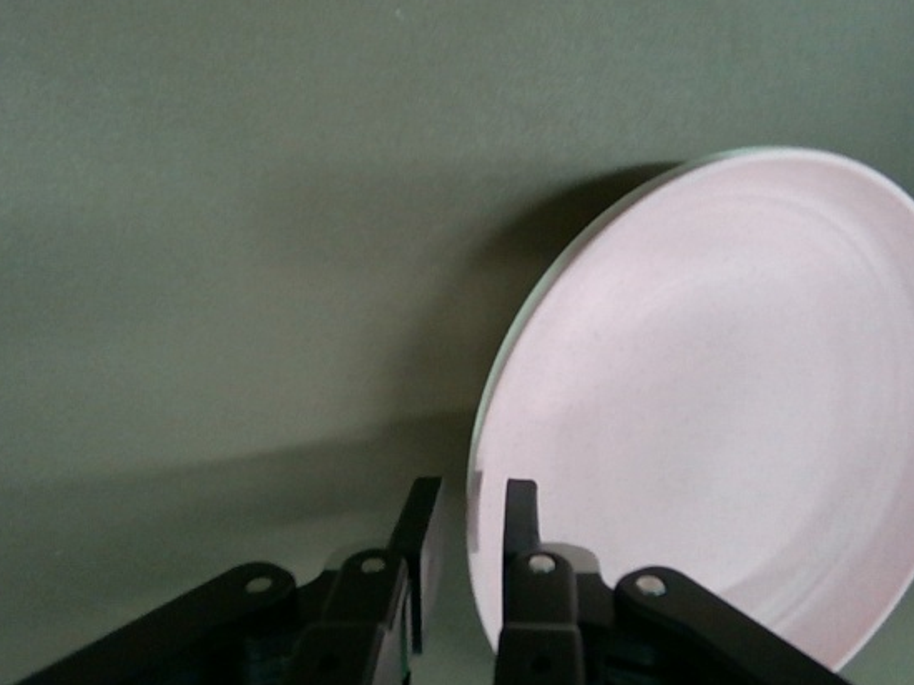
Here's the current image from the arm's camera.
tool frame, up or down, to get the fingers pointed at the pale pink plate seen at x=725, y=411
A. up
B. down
A
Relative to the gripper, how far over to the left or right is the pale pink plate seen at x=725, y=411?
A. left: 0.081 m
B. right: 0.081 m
B
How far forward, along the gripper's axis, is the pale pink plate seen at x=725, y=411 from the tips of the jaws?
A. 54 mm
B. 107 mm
A
